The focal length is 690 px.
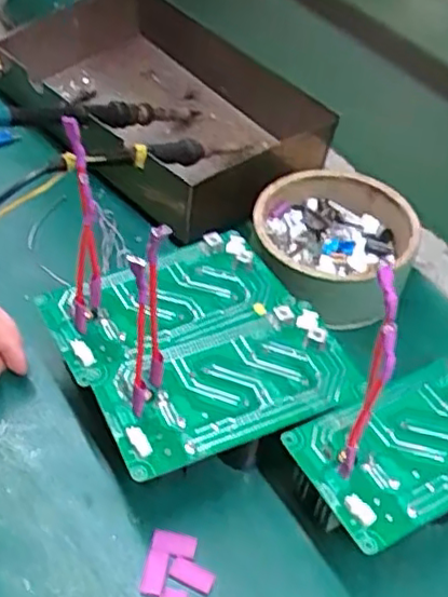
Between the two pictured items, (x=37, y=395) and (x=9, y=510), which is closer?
(x=9, y=510)

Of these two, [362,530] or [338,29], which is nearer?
[362,530]

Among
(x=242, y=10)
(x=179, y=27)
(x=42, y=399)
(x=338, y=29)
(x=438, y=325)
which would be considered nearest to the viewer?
(x=42, y=399)

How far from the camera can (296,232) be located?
1.803 feet

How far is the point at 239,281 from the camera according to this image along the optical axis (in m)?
0.477

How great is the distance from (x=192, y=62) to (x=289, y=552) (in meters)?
0.497

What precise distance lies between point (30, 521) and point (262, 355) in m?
0.172

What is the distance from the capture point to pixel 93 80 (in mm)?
707

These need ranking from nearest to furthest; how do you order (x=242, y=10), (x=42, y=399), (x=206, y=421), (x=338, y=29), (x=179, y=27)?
(x=206, y=421) → (x=42, y=399) → (x=179, y=27) → (x=338, y=29) → (x=242, y=10)

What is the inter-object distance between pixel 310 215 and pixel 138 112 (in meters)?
0.186

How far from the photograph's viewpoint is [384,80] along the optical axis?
36.78 inches

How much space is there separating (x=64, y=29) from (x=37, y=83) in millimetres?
137

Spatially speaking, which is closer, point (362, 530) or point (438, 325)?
point (362, 530)

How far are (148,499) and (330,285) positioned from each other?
19.7 cm

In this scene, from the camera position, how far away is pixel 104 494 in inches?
16.27

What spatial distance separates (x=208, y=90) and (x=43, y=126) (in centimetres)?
16.9

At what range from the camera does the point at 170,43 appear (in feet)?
2.370

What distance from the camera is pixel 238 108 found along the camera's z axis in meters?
0.688

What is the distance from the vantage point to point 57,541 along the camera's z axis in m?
0.390

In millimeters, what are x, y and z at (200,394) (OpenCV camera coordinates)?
(-14, 57, 403)

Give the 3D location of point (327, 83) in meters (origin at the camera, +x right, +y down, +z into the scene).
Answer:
(0.149, -0.310, 1.035)

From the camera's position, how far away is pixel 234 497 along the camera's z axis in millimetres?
417

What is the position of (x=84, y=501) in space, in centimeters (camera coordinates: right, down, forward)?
(-8.5, 12.3, 40.9)
